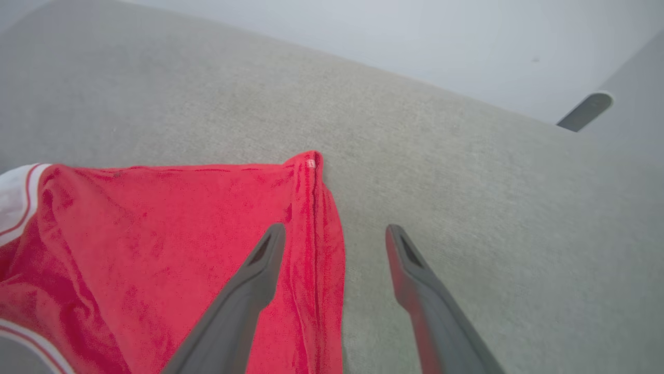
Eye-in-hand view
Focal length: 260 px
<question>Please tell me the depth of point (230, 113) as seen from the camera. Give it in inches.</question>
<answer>10.9 in</answer>
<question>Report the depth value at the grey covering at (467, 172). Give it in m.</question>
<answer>0.246 m</answer>
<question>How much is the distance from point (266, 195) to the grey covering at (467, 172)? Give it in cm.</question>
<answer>19.0 cm</answer>
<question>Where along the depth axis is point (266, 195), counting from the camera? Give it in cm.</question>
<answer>23.4 cm</answer>
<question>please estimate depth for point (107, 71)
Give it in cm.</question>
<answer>31.3 cm</answer>
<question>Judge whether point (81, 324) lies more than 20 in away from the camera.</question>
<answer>nope</answer>
